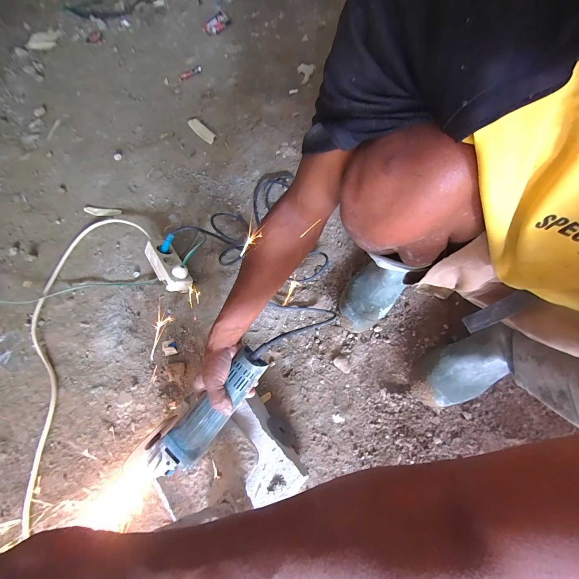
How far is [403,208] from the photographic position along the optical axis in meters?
0.188

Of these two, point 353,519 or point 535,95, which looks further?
point 353,519

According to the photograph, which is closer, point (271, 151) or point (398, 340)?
point (398, 340)

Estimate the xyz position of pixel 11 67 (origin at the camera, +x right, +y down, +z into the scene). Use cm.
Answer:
(-107.8, -86.1, 100.0)

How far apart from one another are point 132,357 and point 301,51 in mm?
1043

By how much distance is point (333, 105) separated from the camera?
20.8cm

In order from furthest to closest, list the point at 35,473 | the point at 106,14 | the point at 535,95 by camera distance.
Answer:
the point at 106,14
the point at 35,473
the point at 535,95

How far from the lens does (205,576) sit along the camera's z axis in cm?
17.9

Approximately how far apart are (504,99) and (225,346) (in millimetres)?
398

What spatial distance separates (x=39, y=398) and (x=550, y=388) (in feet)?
3.044

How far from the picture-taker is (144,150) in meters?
0.813

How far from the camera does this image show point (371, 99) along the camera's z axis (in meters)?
0.179

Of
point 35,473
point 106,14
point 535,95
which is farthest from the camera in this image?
point 106,14

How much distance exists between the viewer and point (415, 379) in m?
0.509

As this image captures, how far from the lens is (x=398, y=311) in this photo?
0.590 meters

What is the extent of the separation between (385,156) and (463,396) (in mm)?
505

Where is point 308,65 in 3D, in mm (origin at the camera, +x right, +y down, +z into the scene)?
(61, -726, 834)

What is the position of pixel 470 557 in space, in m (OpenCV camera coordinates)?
(0.112, 0.166, 0.160)

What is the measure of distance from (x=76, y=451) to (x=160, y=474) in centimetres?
28.6

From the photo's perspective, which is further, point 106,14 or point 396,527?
point 106,14

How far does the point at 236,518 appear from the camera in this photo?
20.9 cm

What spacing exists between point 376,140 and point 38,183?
1.059 meters

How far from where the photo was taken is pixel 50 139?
85.4 cm
